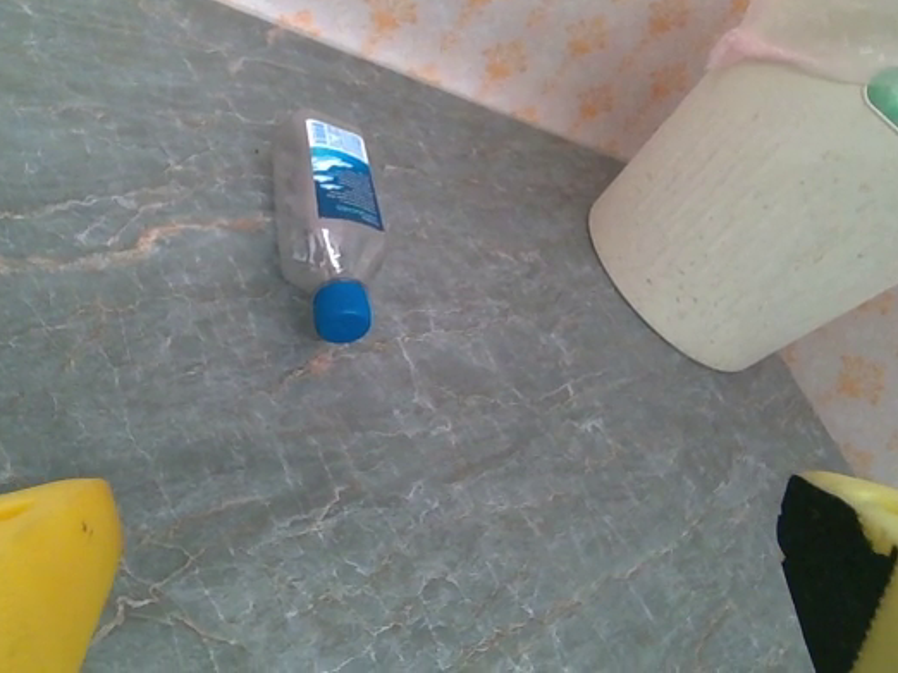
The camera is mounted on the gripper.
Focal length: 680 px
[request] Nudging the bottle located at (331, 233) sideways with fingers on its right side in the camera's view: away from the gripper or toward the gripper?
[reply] away from the gripper
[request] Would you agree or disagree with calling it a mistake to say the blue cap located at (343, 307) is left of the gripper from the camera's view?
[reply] disagree
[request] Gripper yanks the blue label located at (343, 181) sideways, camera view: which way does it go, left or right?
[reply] right
